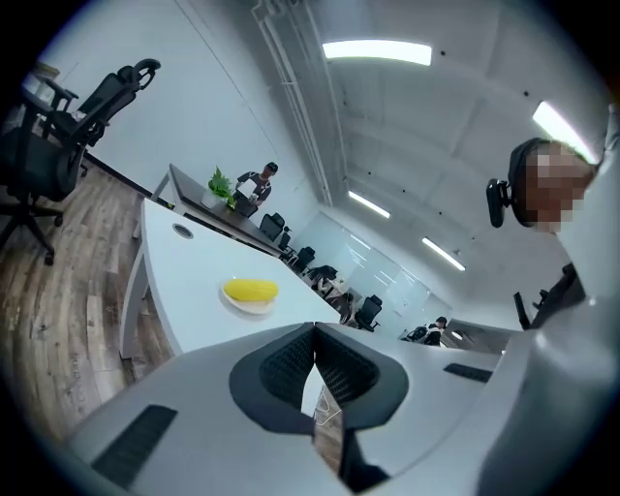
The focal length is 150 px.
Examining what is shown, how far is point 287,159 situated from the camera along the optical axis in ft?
10.148

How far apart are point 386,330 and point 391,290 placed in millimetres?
1087

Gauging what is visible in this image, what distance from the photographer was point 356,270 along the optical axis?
404.7cm

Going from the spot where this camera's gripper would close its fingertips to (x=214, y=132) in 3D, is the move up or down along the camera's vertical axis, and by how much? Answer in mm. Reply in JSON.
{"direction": "up", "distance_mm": 1905}

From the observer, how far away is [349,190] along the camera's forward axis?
3.669 metres

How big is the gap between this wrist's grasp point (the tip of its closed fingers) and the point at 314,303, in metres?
0.658

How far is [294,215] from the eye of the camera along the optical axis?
14.752 ft

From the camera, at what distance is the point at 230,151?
208.7cm

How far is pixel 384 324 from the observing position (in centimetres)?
335.3

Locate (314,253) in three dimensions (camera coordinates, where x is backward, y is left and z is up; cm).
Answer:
(-446.9, -6.5, -13.2)

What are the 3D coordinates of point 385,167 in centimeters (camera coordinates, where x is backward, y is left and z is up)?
(-310.4, -178.5, 201.5)

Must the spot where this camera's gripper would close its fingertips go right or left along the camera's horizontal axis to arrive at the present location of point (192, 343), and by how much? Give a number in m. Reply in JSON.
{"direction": "left", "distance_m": 0.154}

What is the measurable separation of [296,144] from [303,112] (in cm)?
99.8

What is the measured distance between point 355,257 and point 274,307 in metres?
4.033

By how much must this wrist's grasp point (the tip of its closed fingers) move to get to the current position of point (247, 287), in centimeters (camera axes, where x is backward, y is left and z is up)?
(-17.6, 14.3, -2.6)

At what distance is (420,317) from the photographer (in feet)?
10.238

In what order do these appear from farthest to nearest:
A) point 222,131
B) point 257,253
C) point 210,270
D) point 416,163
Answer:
point 416,163, point 222,131, point 257,253, point 210,270

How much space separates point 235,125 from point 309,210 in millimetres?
3403

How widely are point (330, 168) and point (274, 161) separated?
1736 mm

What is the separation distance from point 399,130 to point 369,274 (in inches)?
137.59

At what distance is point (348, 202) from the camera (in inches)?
189.91

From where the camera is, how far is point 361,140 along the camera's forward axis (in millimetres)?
2928

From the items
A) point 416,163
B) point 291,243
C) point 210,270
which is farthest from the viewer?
point 291,243

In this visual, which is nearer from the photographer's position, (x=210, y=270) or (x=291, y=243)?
(x=210, y=270)

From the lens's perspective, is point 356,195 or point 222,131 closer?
point 222,131

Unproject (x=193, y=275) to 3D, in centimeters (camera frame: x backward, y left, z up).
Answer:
(-23.4, 22.9, -5.1)

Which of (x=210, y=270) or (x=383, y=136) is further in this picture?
(x=383, y=136)
